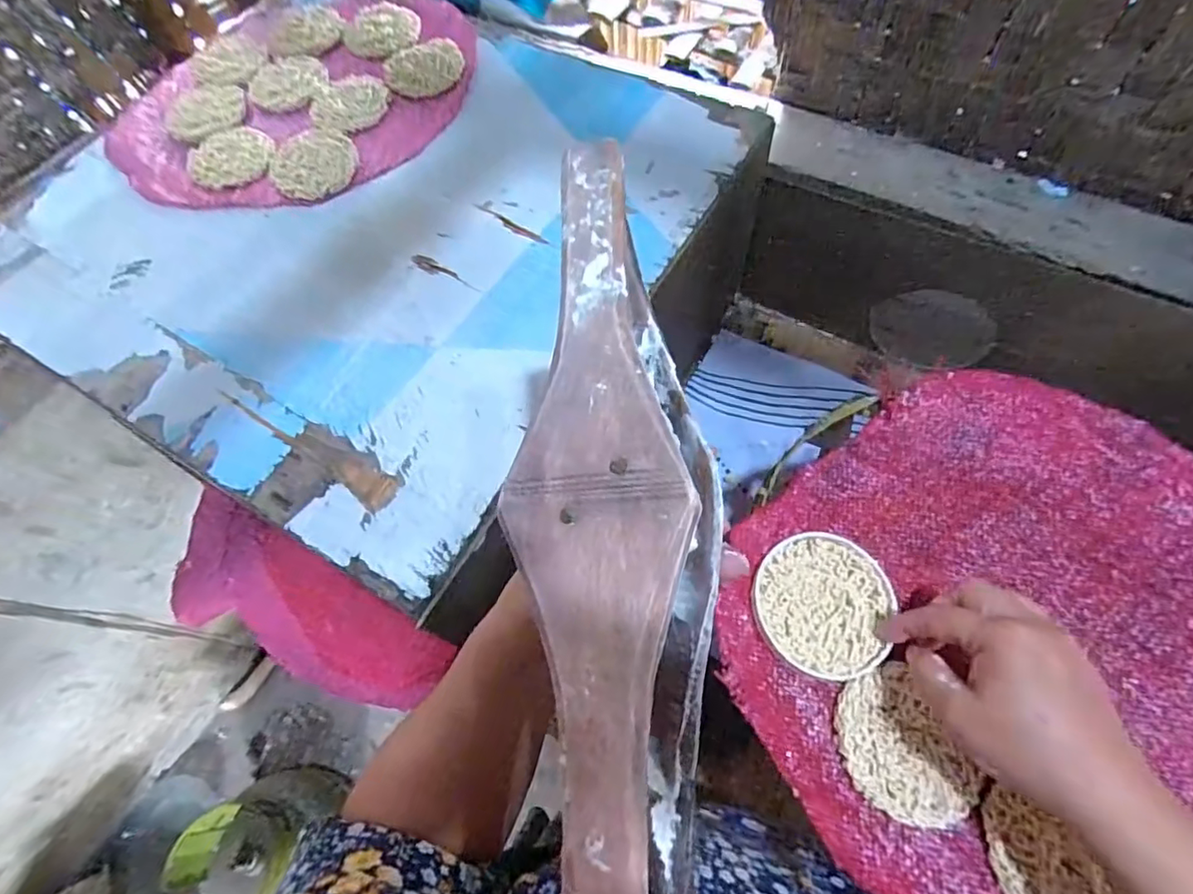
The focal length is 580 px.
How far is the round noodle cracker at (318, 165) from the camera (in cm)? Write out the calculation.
Opposite edges: (270, 165), (358, 165)
True size ≈ 8.1 cm
Size in pixels = 358 - 270 = 88 px
Depth = focal length · true size / size in pixels = 580 · 8.1 / 88 = 53.4 cm
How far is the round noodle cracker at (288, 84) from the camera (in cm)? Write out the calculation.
Opposite edges: (248, 92), (329, 76)
True size ≈ 8.4 cm
Size in pixels = √((329 - 248)² + (92 - 76)²) = 83 px
Depth = focal length · true size / size in pixels = 580 · 8.4 / 83 = 58.7 cm
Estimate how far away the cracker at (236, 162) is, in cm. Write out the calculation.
Opposite edges: (186, 170), (276, 146)
True size ≈ 8.7 cm
Size in pixels = √((276 - 186)² + (170 - 146)²) = 93 px
Depth = focal length · true size / size in pixels = 580 · 8.7 / 93 = 54.3 cm
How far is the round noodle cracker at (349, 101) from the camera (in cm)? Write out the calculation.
Opposite edges: (310, 104), (389, 104)
True size ≈ 7.7 cm
Size in pixels = 389 - 310 = 79 px
Depth = focal length · true size / size in pixels = 580 · 7.7 / 79 = 56.5 cm
